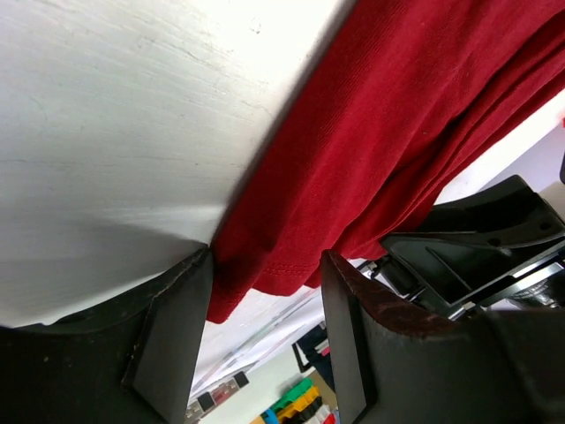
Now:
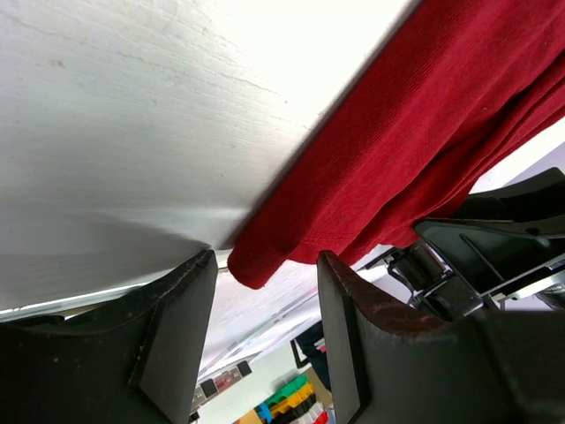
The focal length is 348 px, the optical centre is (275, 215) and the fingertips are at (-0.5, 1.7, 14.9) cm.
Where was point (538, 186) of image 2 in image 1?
[501, 194]
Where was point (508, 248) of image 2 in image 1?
[472, 259]
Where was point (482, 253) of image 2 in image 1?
[449, 265]
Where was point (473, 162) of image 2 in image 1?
[421, 184]
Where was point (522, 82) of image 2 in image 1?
[455, 109]
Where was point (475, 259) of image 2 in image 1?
[443, 270]
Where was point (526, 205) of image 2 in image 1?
[491, 213]
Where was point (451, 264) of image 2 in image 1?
[420, 276]
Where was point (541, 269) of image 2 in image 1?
[506, 278]
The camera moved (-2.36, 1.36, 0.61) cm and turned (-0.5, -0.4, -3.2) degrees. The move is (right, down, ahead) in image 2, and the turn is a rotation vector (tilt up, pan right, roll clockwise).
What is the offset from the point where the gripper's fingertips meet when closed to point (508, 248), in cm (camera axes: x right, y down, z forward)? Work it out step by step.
Same point in image 1: (472, 259)
Lens distortion: small
Corrected for the turn = (472, 259) rotated by (0.5, 0.4, 3.2) degrees = (472, 267)
Parallax in x = 472 - 508 = -36 px
Pixels from centre = 472 - 275 = 197 px
Depth = (focal length × move right - pixels from centre × move ahead) / parallax = (348 × (-2.36) - 197 × 0.61) / (-36) = (-821.28 - 120.17) / (-36) = -941.45 / (-36) = 26.2 cm
Right of the camera ≈ 17.8 cm
Down from the camera ≈ 2.5 cm
Offset = (right, down, depth) - fingertips = (17.8, 2.5, 26.2) - (-0.5, 1.7, 14.9) = (18.3, 0.8, 11.3) cm
Is that point where the fingertips would close? no
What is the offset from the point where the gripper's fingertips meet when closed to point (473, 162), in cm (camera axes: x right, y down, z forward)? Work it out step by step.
Same point in image 1: (421, 184)
Lens distortion: small
Corrected for the turn = (421, 184) rotated by (0.5, 0.4, 3.2) degrees = (426, 189)
Parallax in x = 426 - 473 = -47 px
Pixels from centre = 426 - 275 = 151 px
Depth = (focal length × move right - pixels from centre × move ahead) / parallax = (348 × (-2.36) - 151 × 0.61) / (-47) = (-821.28 - 92.11) / (-47) = -913.39 / (-47) = 19.4 cm
Right of the camera ≈ 11.2 cm
Down from the camera ≈ -3.0 cm
Offset = (right, down, depth) - fingertips = (11.2, -3.0, 19.4) - (-0.5, 1.7, 14.9) = (11.7, -4.7, 4.5) cm
Is that point where the fingertips would close? no
